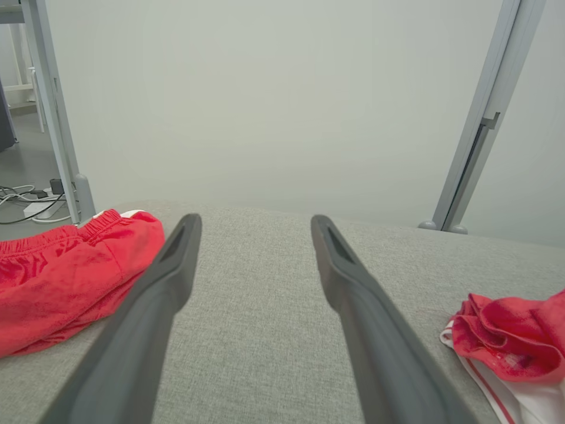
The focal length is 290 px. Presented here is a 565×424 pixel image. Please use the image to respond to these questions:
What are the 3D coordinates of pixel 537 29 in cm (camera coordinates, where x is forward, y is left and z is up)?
(50.6, -45.9, 32.9)

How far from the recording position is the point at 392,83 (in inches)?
22.95

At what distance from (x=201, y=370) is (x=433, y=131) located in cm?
62.4

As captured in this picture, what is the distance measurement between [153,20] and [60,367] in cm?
67.2

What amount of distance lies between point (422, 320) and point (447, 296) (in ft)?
0.165

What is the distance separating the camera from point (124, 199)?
0.817 meters

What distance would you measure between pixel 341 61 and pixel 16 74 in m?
3.344

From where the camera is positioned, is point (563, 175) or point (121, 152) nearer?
point (563, 175)

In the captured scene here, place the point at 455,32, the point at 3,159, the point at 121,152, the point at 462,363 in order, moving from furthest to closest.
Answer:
the point at 3,159, the point at 121,152, the point at 455,32, the point at 462,363

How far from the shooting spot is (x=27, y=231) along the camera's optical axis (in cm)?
93.8

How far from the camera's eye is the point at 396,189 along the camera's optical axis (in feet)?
2.236

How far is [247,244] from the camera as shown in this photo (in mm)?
345

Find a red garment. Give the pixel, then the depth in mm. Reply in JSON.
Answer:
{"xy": [48, 283], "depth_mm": 195}

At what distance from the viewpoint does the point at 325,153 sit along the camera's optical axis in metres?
0.669

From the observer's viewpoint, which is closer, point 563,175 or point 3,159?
point 563,175

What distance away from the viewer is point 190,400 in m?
0.185

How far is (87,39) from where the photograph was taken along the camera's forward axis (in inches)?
24.66

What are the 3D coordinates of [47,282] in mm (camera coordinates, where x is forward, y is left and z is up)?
(195, 168, -51)
